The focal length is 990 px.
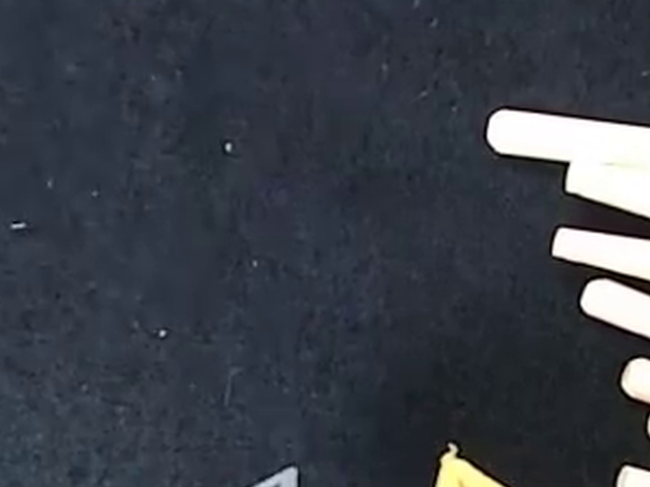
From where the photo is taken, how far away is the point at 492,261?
0.135 meters

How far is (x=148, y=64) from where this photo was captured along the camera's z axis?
138 millimetres

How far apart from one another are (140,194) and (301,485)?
46 millimetres

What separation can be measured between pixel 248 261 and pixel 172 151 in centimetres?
1.8

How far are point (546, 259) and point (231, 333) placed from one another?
4.5 centimetres

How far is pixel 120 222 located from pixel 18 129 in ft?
0.061

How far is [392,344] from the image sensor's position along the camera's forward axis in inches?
5.34

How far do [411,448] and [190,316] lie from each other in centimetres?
3.6

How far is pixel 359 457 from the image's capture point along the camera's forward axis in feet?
0.446

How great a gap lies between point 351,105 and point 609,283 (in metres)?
0.042

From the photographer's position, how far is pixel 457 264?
0.443 feet

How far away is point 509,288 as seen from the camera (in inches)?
5.30

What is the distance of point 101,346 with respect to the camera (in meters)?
0.138

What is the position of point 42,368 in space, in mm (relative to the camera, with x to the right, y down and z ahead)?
(-39, 17, 139)

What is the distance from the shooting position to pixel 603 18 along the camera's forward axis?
0.134 meters

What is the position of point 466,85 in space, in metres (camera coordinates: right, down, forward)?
(0.019, -0.021, 0.135)

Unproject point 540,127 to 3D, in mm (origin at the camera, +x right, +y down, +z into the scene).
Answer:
(29, -15, 133)

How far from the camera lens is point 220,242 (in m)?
0.137
